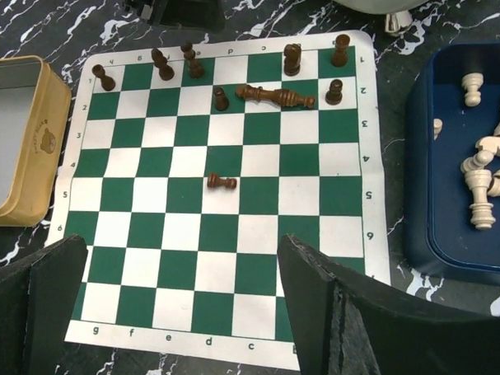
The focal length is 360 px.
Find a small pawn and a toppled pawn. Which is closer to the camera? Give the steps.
Small pawn: at (473, 80), depth ≈ 31.5 cm
Toppled pawn: at (99, 72), depth ≈ 39.8 cm
Compare the depths: 31.5 < 39.8
Closer: small pawn
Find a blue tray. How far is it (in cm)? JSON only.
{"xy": [494, 255], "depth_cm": 28.4}
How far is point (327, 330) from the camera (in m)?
0.094
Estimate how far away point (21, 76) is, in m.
0.432
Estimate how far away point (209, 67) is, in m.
0.402
